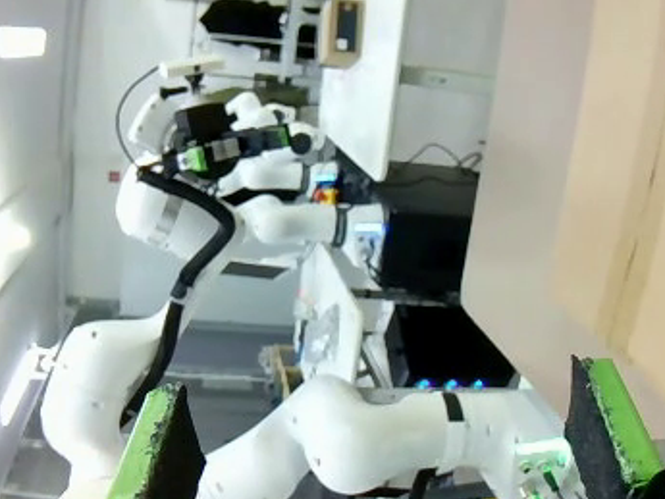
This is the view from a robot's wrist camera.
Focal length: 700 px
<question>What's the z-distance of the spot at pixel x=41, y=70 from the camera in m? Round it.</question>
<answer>4.9 m.</answer>
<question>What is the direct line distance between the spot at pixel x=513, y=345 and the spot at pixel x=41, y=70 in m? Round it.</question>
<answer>4.9 m.</answer>
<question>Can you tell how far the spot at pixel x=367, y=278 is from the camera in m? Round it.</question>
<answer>2.3 m.</answer>
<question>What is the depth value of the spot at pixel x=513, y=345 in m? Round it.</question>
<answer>0.9 m.</answer>
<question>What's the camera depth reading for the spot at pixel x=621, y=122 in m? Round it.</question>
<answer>0.5 m.</answer>
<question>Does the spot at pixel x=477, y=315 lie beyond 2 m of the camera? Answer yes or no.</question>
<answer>No.</answer>
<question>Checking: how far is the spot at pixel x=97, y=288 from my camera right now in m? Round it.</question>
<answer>6.1 m.</answer>
